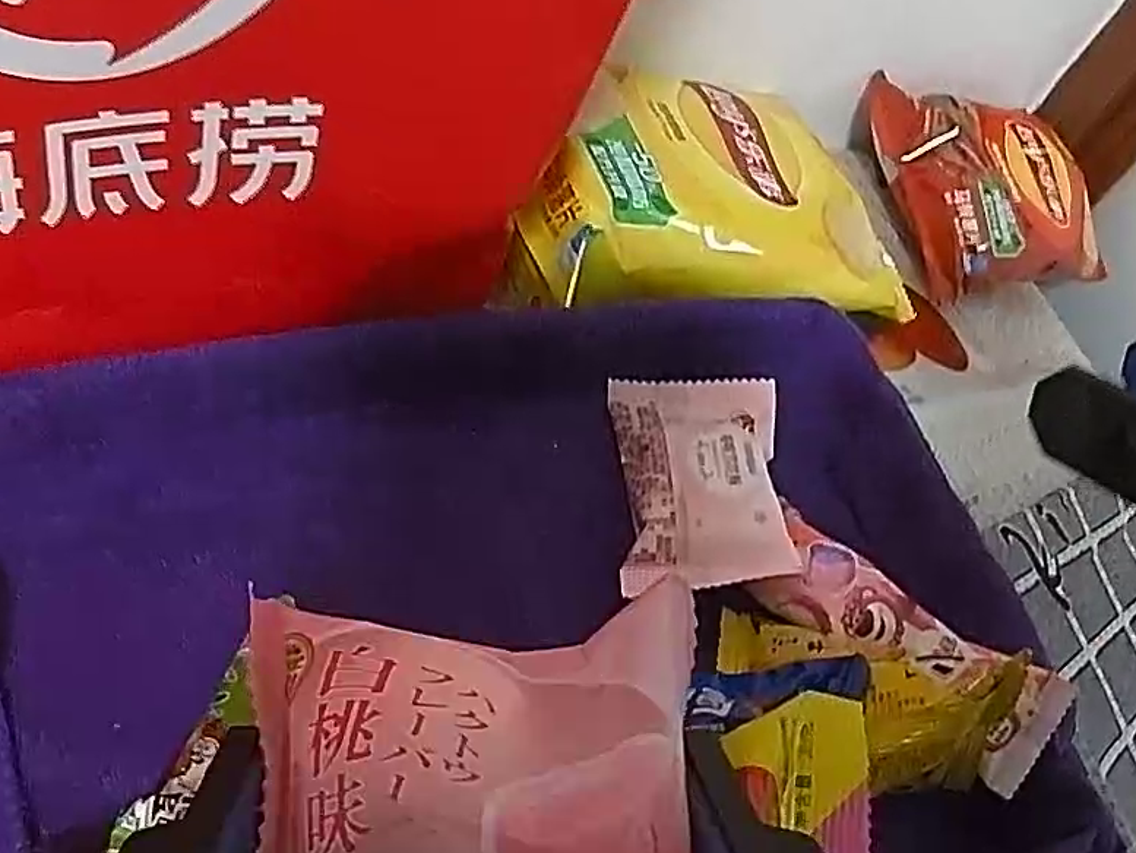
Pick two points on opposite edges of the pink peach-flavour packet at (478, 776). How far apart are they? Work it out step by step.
Physical size ~ 5.0 cm
Endpoints: (263, 774), (683, 778)
Size in the image = sqrt((683 - 263)**2 + (778 - 774)**2) = 420 px
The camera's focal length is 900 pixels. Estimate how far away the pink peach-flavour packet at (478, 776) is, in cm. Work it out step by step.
Distance from the camera = focal length * physical size / size in the image = 900 * 5.0 / 420 = 10.7 cm
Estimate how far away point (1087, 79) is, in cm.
42.1
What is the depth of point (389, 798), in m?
0.101
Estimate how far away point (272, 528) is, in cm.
22.9
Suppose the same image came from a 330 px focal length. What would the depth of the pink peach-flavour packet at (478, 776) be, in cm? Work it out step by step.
Distance from the camera = focal length * physical size / size in the image = 330 * 5.0 / 420 = 3.9 cm
